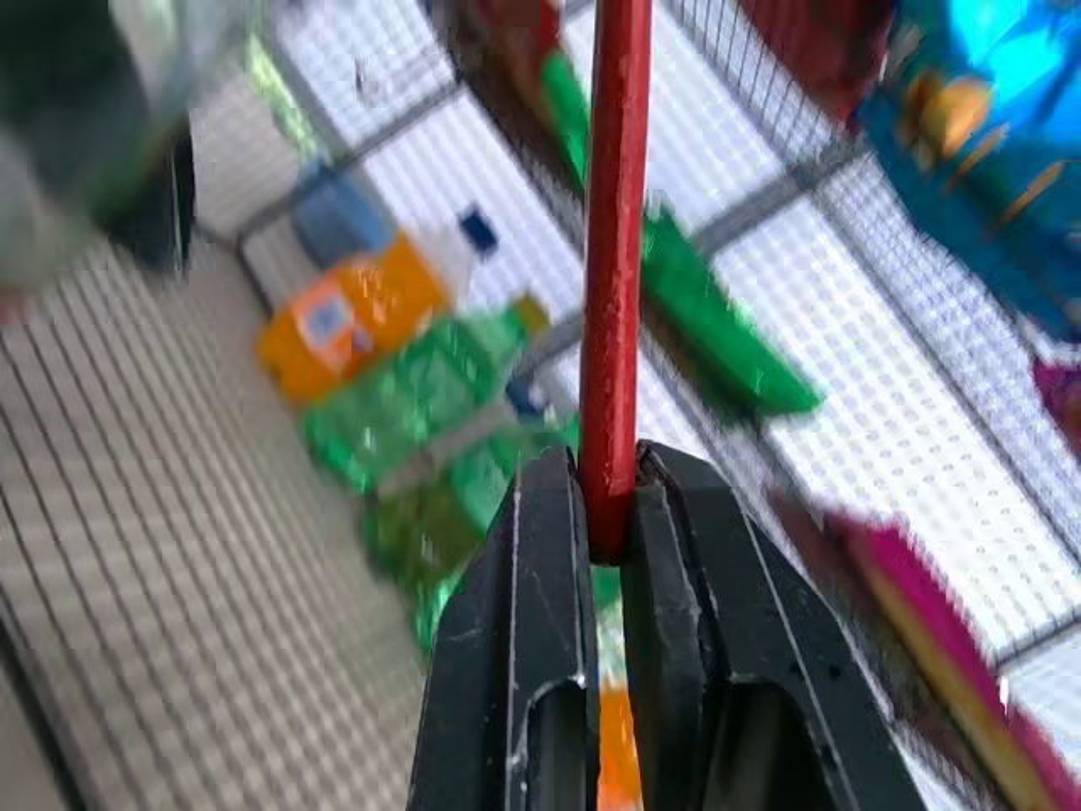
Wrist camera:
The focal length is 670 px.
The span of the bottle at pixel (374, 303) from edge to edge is 6 centimetres.
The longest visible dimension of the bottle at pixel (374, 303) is 17 centimetres.
